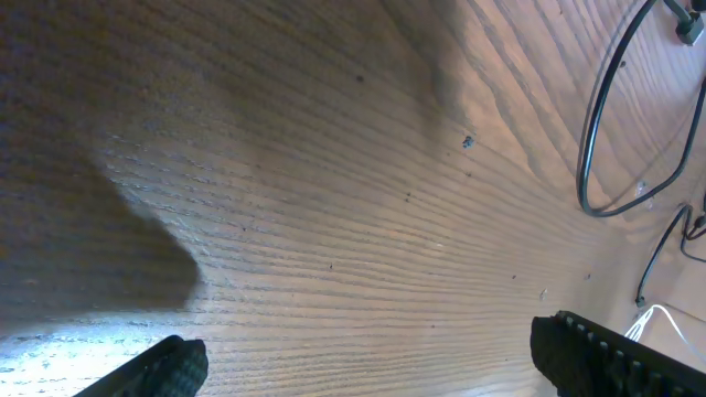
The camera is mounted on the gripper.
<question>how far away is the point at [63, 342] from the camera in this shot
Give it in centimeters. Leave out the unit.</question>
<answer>8.7</answer>
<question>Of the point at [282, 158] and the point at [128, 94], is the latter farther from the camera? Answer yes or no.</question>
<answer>no</answer>
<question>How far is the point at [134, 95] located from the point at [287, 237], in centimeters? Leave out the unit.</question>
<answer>5.9</answer>
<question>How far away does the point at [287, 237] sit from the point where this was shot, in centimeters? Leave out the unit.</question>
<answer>11.6</answer>
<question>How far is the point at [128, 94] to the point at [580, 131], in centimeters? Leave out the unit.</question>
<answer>24.1</answer>
